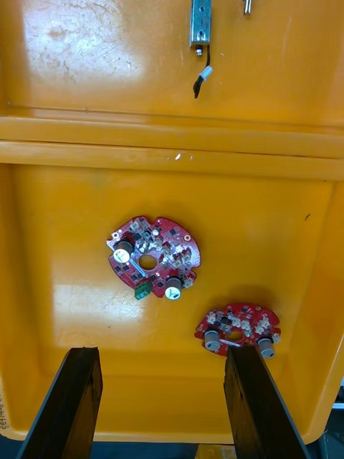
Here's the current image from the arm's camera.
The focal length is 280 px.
Q: Which one would leave more free room on a small plate if set down on it, the silver cylinder near 211,340 or the circuit board near 172,251?
A: The silver cylinder.
Q: In a largest-first ranking, would it be wrong to place the circuit board near 172,251 behind the silver cylinder near 211,340?
A: Yes.
